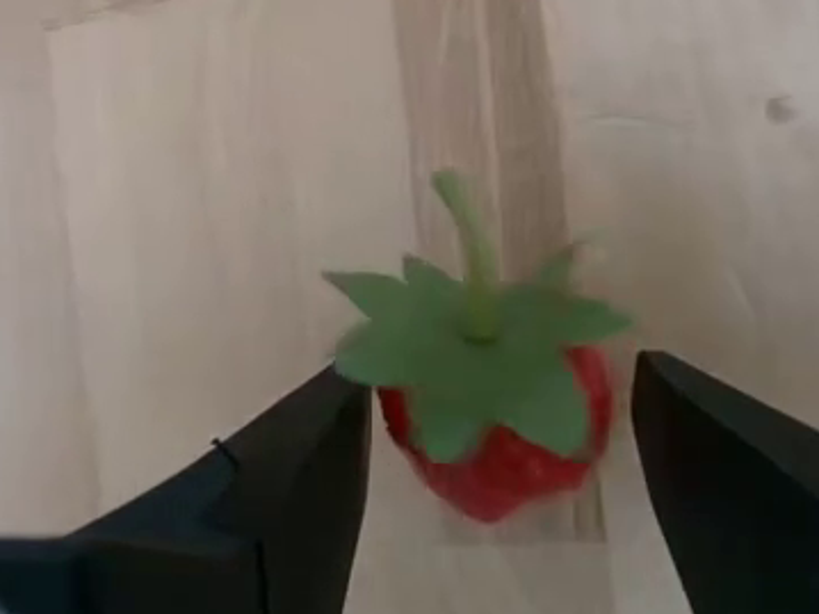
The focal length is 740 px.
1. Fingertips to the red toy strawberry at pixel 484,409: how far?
1.4 centimeters
